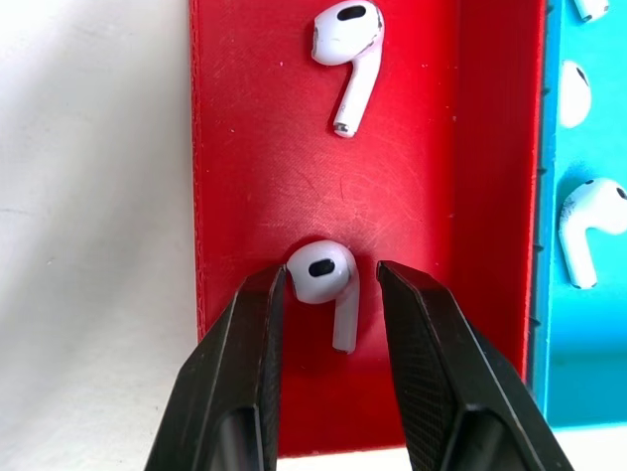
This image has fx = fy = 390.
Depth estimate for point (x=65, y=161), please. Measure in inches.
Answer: Close to 4.1 inches.
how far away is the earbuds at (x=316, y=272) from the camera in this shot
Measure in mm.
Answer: The depth is 104 millimeters.
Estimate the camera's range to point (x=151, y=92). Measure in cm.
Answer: Maybe 10.6 centimeters.
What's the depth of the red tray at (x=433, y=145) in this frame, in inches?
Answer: 4.6 inches or so.
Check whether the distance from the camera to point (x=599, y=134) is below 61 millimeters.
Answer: No
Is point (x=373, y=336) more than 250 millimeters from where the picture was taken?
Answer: No
